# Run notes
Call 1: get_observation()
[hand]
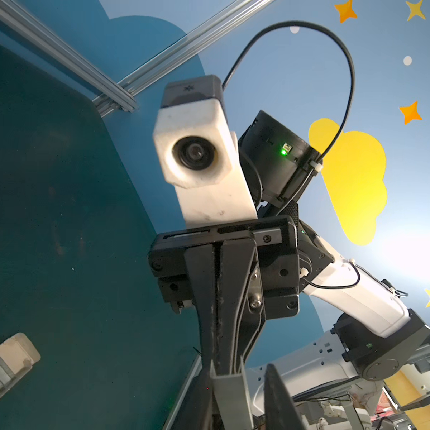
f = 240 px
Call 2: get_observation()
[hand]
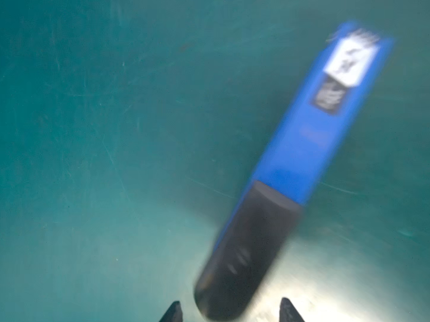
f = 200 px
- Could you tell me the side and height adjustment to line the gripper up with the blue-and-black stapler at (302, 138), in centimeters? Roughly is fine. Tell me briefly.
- Adjust 4 centimetres right and 6 centimetres up.
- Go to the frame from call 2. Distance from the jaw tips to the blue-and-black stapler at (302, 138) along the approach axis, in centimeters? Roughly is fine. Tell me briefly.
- That'd be 3 centimetres.
